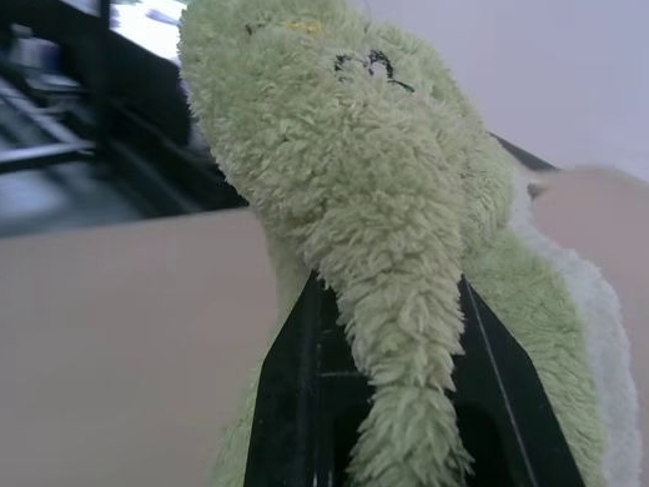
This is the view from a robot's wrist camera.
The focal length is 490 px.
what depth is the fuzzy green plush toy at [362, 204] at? 7cm.
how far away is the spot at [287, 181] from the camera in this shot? 8cm.
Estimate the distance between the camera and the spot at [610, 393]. 9cm.
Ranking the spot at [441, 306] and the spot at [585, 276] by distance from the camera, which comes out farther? The spot at [585, 276].
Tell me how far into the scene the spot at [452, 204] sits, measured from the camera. 8cm.
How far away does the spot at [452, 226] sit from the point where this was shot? 7cm.
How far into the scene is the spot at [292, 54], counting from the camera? 9cm.
